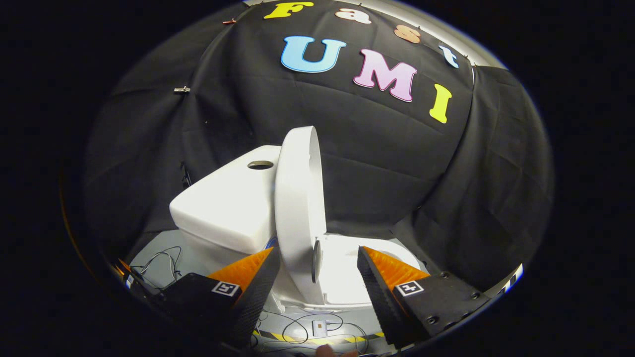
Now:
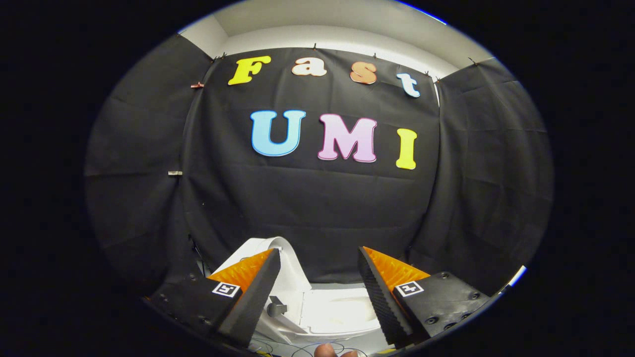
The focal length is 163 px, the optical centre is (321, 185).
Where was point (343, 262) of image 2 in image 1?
[352, 205]
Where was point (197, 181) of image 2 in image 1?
[205, 98]
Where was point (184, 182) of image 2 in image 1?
[189, 99]
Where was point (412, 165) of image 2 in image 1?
[444, 120]
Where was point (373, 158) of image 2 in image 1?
[409, 99]
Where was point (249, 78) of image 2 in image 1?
[288, 14]
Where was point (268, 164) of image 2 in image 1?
[295, 79]
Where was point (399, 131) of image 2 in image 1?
[436, 85]
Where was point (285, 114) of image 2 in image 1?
[324, 41]
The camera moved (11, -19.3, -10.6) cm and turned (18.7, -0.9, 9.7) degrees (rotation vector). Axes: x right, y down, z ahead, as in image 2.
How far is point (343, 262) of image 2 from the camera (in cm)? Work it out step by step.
Same point in image 1: (352, 205)
Lens distortion: too large to triangulate
Depth ≈ 103.1 cm
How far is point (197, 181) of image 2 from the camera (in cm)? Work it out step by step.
Same point in image 1: (205, 98)
Lens distortion: too large to triangulate
Depth ≈ 83.9 cm
